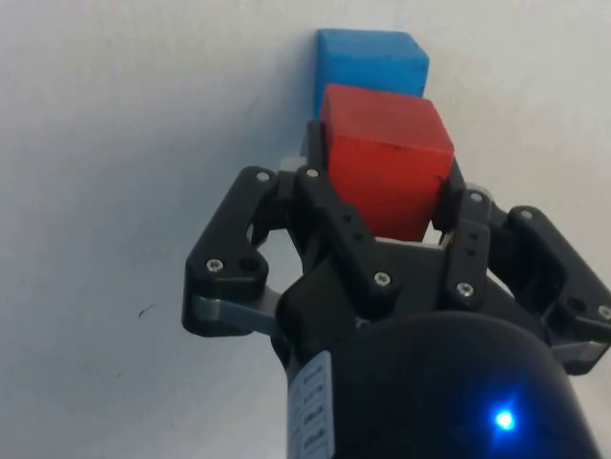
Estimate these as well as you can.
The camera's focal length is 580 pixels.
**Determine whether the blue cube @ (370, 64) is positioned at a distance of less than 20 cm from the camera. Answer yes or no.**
No.

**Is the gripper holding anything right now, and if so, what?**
Yes, it is holding a red cube between its fingers.

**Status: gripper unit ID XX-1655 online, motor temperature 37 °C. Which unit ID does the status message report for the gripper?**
XX-1655

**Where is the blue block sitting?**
On the pale surface

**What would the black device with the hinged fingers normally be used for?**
Gripping and moving objects

